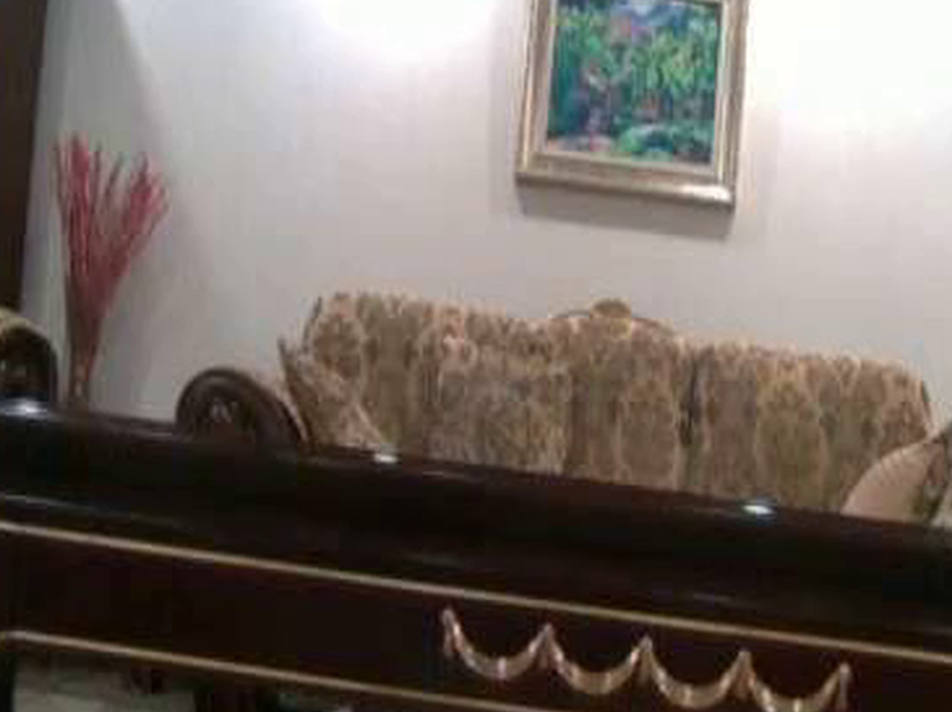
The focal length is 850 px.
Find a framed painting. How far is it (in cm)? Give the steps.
Position in the image: (637, 37)
Edge pixels: (528, 65), (741, 84)
Span in the image = sqrt((741 - 528)**2 + (84 - 65)**2) = 214 px
True span ~ 75.8 cm
Distance = focal length * true span / span in the image = 850 * 75.8 / 214 = 301.1 cm
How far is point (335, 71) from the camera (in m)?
3.061
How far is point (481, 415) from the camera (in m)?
2.511
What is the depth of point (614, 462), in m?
2.578
